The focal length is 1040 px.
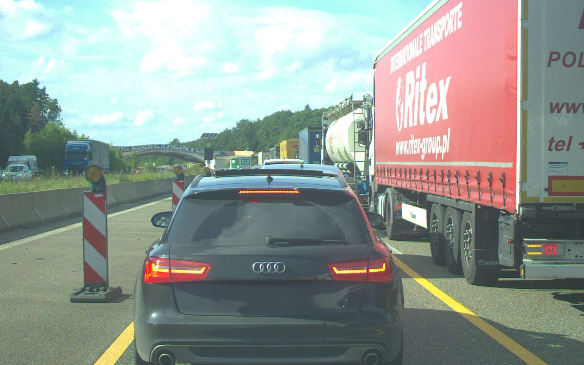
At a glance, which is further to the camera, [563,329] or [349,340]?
[563,329]

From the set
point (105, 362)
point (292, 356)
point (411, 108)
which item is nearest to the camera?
point (292, 356)

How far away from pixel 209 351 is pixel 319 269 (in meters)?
0.84

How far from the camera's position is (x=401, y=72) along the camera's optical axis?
2060 cm

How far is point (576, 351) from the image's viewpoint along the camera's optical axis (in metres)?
8.86

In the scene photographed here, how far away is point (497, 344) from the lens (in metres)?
8.96

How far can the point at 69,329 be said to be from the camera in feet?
31.5

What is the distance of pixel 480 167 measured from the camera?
12754 millimetres

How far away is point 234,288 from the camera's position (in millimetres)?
6381

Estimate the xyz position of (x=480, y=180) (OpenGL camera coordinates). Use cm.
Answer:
(229, -2, -1257)

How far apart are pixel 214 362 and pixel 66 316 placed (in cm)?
540

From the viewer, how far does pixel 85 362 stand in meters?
8.07

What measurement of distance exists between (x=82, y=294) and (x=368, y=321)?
19.5 ft

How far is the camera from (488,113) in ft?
40.6

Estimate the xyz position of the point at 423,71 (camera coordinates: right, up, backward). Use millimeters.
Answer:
(2282, 1812, -17776)

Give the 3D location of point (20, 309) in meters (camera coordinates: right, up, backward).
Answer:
(-2.84, -1.37, -10.97)

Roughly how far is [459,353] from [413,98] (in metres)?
10.9

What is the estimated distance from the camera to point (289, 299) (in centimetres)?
644

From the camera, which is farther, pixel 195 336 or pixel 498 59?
pixel 498 59

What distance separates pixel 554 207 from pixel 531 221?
0.85ft

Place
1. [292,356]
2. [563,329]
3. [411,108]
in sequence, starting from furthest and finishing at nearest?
[411,108] → [563,329] → [292,356]

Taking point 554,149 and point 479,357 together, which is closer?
point 479,357

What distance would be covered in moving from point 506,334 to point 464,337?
0.46m
